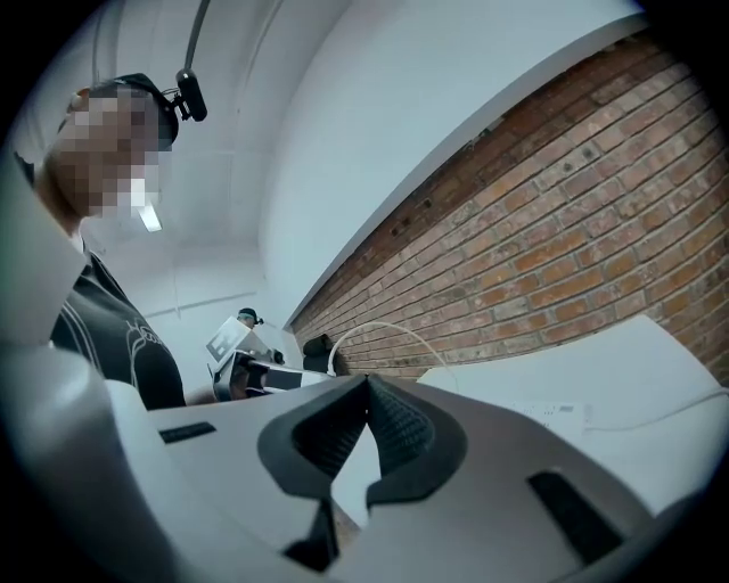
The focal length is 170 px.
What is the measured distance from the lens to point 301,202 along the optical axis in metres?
1.107

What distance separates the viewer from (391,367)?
945 mm

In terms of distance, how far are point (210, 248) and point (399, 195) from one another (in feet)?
10.700

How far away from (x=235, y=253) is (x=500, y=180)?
342.6cm

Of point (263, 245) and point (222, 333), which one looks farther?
point (263, 245)

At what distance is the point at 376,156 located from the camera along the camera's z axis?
1.819 feet

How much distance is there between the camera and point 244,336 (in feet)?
0.603

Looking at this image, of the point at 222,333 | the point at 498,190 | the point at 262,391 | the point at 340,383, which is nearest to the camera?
the point at 340,383

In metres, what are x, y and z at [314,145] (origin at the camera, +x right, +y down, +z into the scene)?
(-0.314, -0.921, 0.853)

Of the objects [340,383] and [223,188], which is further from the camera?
[223,188]

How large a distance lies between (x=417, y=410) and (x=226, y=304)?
3.054m

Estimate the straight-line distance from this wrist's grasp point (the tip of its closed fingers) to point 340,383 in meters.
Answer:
0.018

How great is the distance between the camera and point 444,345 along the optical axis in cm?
66.3

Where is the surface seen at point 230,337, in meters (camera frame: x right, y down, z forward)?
(-0.173, 0.058, 0.184)

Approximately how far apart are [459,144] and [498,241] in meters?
0.332

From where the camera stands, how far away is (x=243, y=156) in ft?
4.511

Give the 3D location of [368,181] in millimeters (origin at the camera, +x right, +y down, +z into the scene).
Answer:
(12, -443, 614)

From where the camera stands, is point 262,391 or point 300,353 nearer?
point 262,391

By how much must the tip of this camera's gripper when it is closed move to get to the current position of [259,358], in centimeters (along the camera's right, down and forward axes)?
(-12.8, 3.0, 8.4)

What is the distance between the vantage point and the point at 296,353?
243.3cm

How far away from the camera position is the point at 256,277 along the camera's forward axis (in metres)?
2.609

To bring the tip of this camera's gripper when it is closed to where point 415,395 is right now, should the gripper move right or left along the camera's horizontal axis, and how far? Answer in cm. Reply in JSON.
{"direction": "right", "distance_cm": 3.2}

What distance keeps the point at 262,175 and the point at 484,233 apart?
8.114ft

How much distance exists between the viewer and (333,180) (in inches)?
30.78

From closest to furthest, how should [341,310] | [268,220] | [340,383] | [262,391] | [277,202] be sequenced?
[340,383], [262,391], [341,310], [277,202], [268,220]

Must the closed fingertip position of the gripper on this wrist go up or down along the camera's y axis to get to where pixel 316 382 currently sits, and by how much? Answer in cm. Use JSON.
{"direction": "down", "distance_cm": 3.8}

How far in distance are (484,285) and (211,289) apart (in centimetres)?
323.9
